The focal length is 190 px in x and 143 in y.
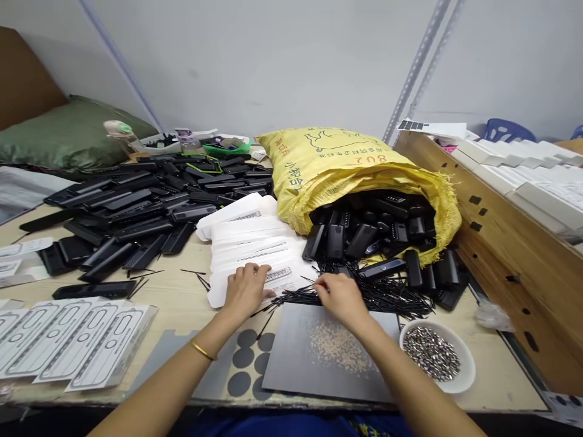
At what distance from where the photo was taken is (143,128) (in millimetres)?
1256

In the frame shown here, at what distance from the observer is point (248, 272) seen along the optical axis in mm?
393

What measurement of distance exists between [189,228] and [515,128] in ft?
6.060

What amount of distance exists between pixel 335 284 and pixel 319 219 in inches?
10.29

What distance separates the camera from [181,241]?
55.3 centimetres

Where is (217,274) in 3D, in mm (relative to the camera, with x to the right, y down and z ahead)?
(-156, 161, 440)

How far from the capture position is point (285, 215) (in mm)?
520

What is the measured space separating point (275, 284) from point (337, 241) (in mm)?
193

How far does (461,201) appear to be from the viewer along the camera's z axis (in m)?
0.456

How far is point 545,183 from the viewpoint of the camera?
0.958 feet

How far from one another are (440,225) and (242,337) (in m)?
0.538

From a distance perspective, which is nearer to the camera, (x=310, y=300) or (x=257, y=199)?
(x=310, y=300)

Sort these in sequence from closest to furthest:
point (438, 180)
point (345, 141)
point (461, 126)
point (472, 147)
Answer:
point (438, 180), point (472, 147), point (345, 141), point (461, 126)

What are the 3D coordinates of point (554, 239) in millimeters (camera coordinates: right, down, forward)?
(436, 47, 262)

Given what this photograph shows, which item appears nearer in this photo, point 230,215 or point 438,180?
point 438,180

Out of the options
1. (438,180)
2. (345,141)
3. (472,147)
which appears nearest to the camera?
(438,180)

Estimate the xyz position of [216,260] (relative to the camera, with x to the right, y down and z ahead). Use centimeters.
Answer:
(-16.6, 12.7, 46.3)

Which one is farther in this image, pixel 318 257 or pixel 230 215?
pixel 230 215

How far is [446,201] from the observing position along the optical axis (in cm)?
40.1

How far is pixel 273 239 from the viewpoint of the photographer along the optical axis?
49.2cm

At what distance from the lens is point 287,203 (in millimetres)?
520

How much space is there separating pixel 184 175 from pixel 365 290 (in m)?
0.818

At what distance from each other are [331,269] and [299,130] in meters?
0.659
